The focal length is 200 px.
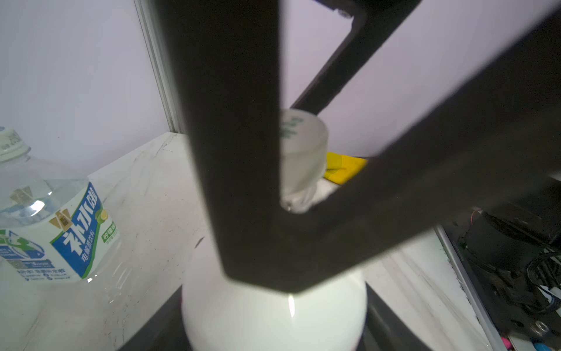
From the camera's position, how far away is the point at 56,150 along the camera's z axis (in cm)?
40.6

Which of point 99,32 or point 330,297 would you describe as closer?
point 330,297

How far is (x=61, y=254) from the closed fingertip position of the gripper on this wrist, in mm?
202

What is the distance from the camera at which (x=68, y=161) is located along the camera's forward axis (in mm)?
429

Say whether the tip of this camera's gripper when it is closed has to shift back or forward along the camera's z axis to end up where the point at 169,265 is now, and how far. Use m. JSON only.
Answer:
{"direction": "forward", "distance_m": 0.181}

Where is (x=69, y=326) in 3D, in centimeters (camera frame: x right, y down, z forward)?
(-22.7, 15.9, 21.7)

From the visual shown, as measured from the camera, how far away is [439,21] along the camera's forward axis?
41.1 cm

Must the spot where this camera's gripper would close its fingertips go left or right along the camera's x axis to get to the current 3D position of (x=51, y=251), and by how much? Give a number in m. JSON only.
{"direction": "left", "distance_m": 0.190}

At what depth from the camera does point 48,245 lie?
6.42 inches

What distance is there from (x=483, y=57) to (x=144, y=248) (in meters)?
0.744

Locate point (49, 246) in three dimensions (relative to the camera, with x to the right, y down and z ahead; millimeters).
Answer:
(-188, 57, 163)

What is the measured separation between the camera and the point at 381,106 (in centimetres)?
51.7

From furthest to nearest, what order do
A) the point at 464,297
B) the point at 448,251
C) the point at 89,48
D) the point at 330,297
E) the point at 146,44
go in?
the point at 146,44
the point at 89,48
the point at 448,251
the point at 464,297
the point at 330,297

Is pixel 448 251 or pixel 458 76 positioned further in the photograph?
pixel 458 76

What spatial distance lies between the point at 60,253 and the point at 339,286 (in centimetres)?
23.4

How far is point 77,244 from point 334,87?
247 millimetres

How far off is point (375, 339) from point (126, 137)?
67.2 cm

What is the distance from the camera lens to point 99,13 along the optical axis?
44.6cm

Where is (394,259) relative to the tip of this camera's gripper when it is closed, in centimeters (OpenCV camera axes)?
(17.5, 7.0, 19.7)

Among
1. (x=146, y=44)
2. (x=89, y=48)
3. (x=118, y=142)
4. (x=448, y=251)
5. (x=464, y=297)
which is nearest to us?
(x=464, y=297)

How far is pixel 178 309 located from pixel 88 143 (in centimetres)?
56.9

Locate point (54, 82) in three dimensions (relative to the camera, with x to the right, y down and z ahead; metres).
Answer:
(-0.438, -0.167, 0.388)

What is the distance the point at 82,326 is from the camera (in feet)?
0.714

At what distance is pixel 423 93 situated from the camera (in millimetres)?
482

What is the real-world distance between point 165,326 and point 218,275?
0.028 metres

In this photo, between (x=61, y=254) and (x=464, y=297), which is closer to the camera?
(x=61, y=254)

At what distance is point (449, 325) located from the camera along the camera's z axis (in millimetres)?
226
